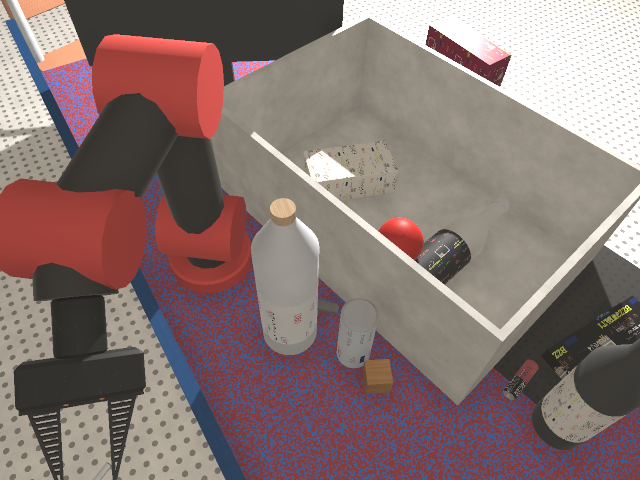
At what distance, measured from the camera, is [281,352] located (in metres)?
0.811

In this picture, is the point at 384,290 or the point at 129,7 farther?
the point at 129,7

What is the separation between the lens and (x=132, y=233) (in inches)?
22.58

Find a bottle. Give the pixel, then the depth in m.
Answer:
(286, 279), 0.635 m

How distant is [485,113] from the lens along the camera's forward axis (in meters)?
0.924

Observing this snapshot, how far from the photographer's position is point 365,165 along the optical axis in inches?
38.54

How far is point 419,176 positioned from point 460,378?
0.467 metres

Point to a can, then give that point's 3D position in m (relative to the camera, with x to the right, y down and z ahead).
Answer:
(356,332), at (0.050, 0.127, 0.701)

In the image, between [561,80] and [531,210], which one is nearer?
[531,210]

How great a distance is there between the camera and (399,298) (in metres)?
0.723

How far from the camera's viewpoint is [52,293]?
51.5 cm

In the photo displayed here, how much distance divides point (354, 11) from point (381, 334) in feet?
7.477

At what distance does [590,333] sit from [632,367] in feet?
0.883

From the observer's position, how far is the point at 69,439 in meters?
1.355

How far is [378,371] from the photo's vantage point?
76.2 centimetres

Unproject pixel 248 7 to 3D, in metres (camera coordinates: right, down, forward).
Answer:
(-0.134, -0.435, 0.953)

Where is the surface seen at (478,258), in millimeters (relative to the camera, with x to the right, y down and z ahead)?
(289, 34, 930)

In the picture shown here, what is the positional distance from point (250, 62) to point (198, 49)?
755 millimetres

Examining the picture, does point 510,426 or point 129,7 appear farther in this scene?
point 129,7
